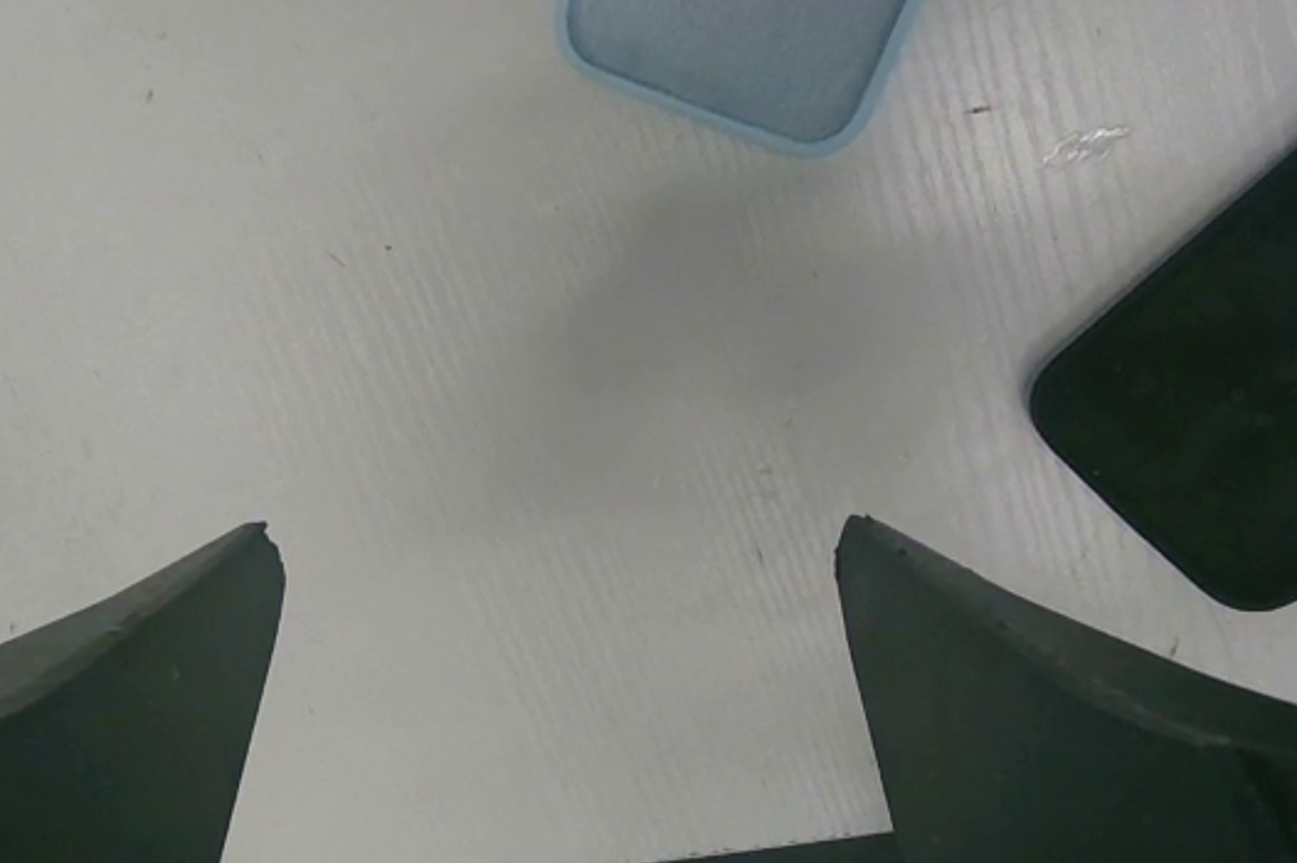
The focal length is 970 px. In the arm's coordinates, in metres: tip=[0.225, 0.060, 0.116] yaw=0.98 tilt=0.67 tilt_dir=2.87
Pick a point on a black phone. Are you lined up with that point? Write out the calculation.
Black phone: pixel (1197, 403)
Spot straight below the gripper: (665, 395)
Error right in the image ~ 0.121 m
Error up in the image ~ 0.006 m
Image right, in the arm's axes = (cos(yaw), sin(yaw)) = (cos(0.98), sin(0.98)) = (0.557, 0.830)
Image up, in the arm's axes = (-sin(yaw), cos(yaw)) = (-0.830, 0.557)
Move = error right * image right + error up * image up = 0.121 * (0.557, 0.830) + 0.006 * (-0.830, 0.557) = (0.062, 0.104) m
Goal = tip + move = (0.225, 0.060) + (0.062, 0.104) = (0.287, 0.164) m
Distance to move = sqrt(0.062**2 + 0.104**2) = 0.121 m
Lined up (within 0.02 m)? 0.121 >= 0.02, so no
